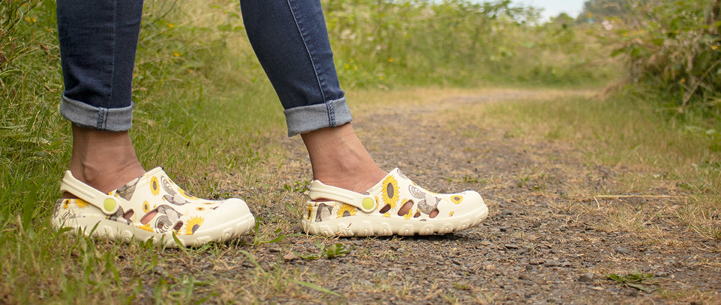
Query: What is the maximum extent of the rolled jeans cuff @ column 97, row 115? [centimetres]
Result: 9.3 cm
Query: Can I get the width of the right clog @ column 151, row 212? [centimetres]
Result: 9.6 cm
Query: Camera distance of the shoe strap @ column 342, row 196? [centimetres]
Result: 100.6 cm
